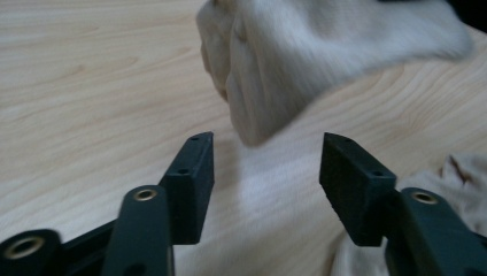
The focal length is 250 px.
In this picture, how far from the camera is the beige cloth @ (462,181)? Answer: 168 millimeters
